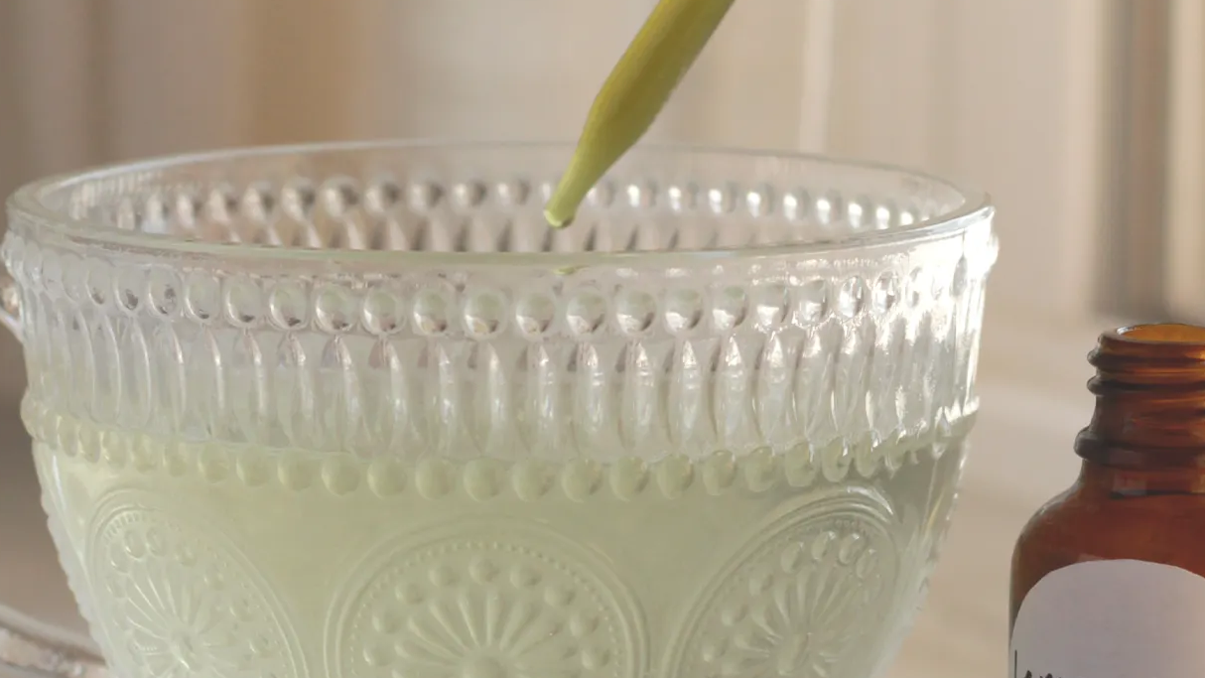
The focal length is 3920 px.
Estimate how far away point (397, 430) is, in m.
0.389
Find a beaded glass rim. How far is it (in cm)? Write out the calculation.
Position in the image: (560, 251)
Opposite edges: (15, 203), (991, 210)
Apparent span = √((991 − 15)² + (210 − 203)²) = 976 px
True span ≈ 11.3 cm
Depth = focal length × true span / apparent span = 3920 × 11.3 / 976 = 45.4 cm
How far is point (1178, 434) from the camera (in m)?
0.393
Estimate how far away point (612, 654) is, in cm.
39.5
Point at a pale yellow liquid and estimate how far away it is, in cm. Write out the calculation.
Position in the image: (494, 644)
Opposite edges: (96, 627), (884, 652)
Apparent span = √((884 − 96)² + (652 − 627)²) = 788 px
True span ≈ 8.1 cm
Depth = focal length × true span / apparent span = 3920 × 8.1 / 788 = 40.3 cm
